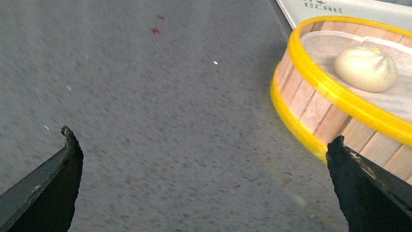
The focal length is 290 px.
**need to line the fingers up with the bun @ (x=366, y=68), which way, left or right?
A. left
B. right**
B

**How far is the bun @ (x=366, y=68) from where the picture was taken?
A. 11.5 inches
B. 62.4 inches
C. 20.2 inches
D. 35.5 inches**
A

